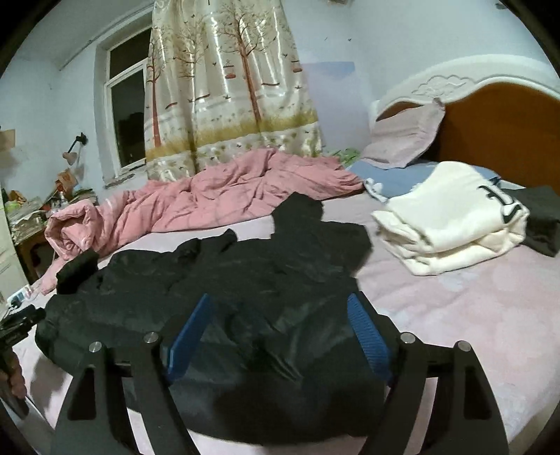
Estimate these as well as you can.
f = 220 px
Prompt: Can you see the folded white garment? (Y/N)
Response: Y

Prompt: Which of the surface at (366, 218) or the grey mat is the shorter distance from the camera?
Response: can't see any grey mat

